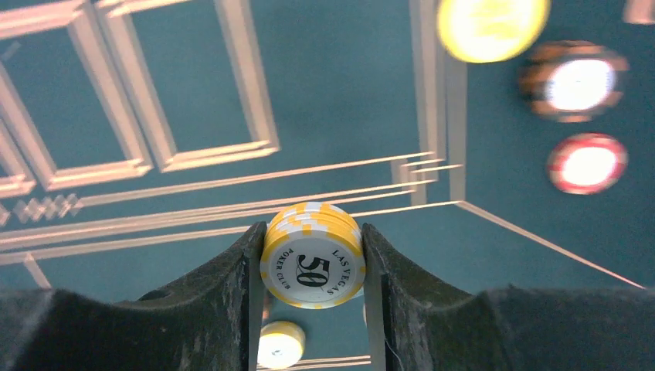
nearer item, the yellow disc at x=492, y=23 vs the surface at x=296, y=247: the surface at x=296, y=247
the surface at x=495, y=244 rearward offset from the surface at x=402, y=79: 49 millimeters
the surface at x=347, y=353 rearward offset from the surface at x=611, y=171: 89 millimeters
